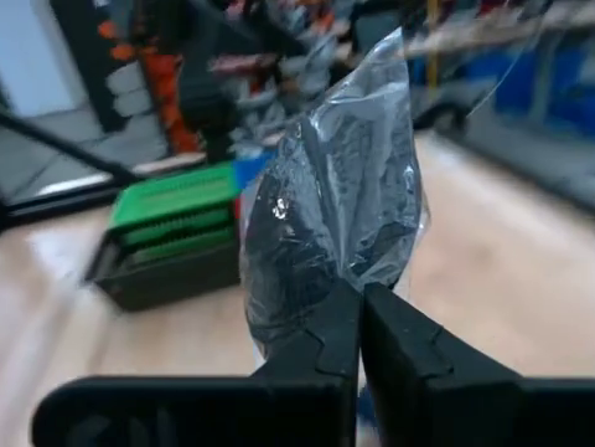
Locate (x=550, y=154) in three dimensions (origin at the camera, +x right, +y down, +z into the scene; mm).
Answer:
(1549, -421, 2367)

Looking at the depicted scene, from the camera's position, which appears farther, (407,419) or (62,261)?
(62,261)

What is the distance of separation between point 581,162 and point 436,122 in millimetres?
2060

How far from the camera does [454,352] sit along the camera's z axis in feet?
0.21

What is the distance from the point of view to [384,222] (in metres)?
0.12

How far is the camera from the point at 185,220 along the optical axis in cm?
46.6

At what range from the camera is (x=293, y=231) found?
0.12 m

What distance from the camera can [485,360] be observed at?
61mm

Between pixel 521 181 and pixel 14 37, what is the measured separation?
5027 millimetres

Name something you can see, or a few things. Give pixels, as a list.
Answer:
- clear wrapper (334, 198)

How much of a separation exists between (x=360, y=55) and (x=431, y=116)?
1.57 metres

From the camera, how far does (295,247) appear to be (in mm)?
120

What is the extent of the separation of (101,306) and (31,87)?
4879mm

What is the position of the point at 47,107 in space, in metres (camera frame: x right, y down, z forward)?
(-2.663, -1.238, 4.409)

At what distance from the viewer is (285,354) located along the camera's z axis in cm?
6.4

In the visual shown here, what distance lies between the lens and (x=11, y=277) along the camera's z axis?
0.51m

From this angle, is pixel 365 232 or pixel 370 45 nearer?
pixel 365 232

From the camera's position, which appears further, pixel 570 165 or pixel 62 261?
pixel 570 165
